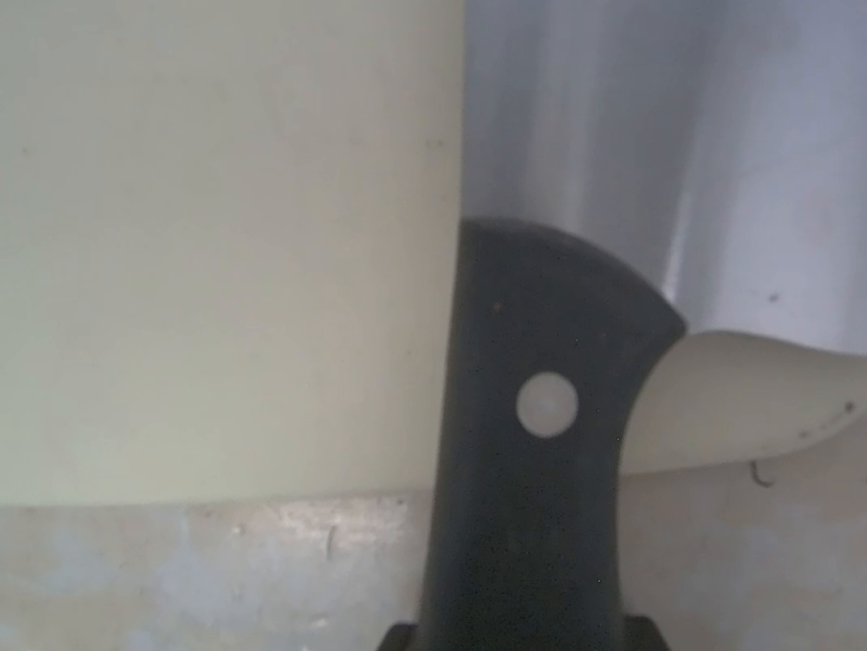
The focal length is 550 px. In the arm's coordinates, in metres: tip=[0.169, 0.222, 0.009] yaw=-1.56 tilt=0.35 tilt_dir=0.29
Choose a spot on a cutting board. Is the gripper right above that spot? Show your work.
Cutting board: at (78, 140)
Going straight down, the gripper lands at: (514, 617)
Gap right in the picture ≈ -0.070 m
Gap up in the picture ≈ 0.075 m
Picture right, in the arm's axes = (cos(yaw), sin(yaw)) = (cos(-1.56), sin(-1.56)) = (0.011, -1.000)
Picture up, in the arm's axes = (-sin(yaw), cos(yaw)) = (1.000, 0.011)
Move = gap right · picture right + gap up · picture up = -0.070 · (0.011, -1.000) + 0.075 · (1.000, 0.011) = (0.074, 0.071) m
New position = tip + move = (0.169, 0.222) + (0.074, 0.071) = (0.243, 0.293) m
Distance to move = √(0.074² + 0.071²) = 0.103 m
Lined up (within 0.02 m)? 0.103 ≥ 0.02, so no
